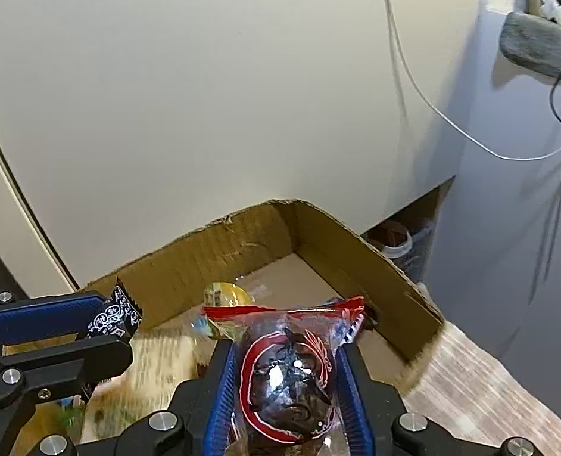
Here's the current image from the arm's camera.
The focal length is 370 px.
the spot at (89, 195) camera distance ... 25.9 centimetres
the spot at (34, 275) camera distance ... 24.7 centimetres
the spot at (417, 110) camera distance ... 45.3 centimetres
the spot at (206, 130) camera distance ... 29.8 centimetres
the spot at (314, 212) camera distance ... 27.0 centimetres
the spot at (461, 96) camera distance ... 49.9 centimetres
